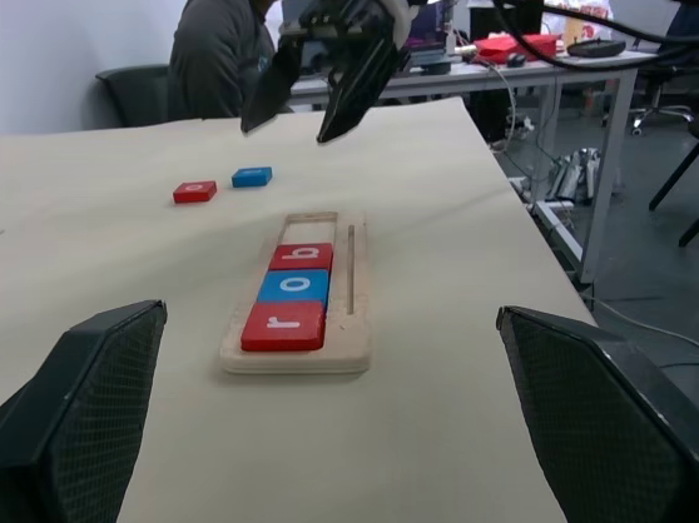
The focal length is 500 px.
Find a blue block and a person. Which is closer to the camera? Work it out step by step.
Blue block: pixel (251, 175), depth ≈ 43.2 cm
Person: pixel (217, 51), depth ≈ 98.3 cm
Comparison: 43.2 < 98.3
Closer to the camera: blue block
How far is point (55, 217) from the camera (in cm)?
42.2
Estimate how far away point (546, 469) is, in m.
0.09
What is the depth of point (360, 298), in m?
0.24
